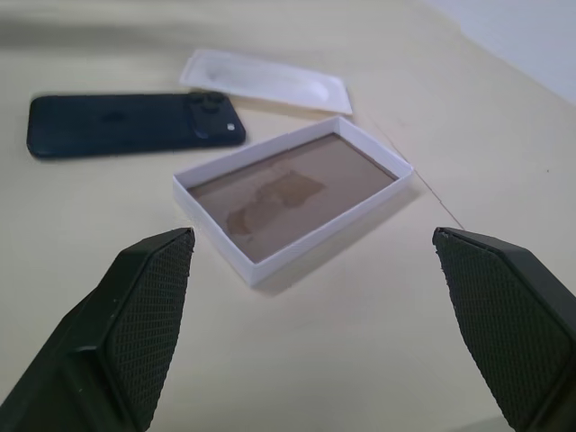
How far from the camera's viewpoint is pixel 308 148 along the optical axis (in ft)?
0.965

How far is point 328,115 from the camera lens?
335mm

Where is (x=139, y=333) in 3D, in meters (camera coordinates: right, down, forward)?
(-0.027, 0.022, 0.066)

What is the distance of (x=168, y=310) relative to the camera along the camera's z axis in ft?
0.264

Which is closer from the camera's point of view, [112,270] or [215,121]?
[112,270]

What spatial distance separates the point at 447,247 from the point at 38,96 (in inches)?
12.42

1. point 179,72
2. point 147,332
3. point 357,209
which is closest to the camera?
point 147,332

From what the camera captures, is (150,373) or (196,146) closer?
(150,373)

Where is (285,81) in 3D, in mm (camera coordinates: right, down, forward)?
(3, -139, 366)

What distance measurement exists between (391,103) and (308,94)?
0.090 meters

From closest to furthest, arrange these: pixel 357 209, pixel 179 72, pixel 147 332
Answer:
pixel 147 332 → pixel 357 209 → pixel 179 72

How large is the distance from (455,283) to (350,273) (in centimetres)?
12.3

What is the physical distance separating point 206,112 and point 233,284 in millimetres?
167

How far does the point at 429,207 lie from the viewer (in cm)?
26.5

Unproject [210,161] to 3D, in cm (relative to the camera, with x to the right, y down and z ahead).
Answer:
(-5.0, -3.7, 24.5)

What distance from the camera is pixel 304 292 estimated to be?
19.8cm

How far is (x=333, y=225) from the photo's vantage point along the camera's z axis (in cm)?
22.9

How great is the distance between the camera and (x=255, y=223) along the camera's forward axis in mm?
229

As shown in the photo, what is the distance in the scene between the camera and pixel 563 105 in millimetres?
452

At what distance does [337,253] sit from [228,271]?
2.70 inches

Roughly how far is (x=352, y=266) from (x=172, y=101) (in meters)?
0.207

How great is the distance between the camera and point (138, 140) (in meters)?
0.260

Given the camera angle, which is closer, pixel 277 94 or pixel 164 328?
pixel 164 328
